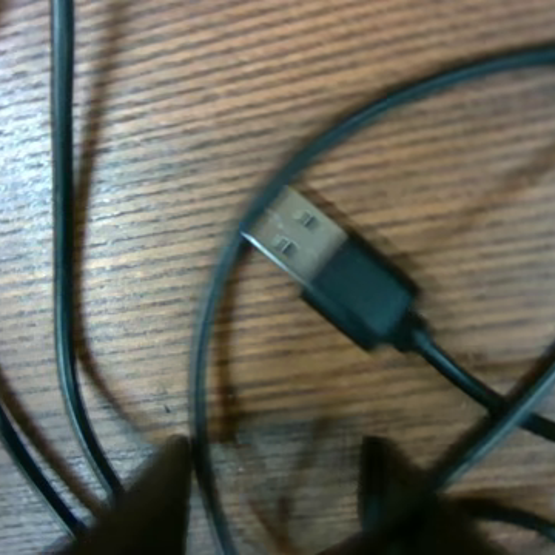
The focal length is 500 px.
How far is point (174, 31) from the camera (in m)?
0.086
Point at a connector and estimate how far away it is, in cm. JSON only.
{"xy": [358, 290], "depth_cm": 8.9}
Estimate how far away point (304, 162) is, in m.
0.088
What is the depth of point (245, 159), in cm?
9.0
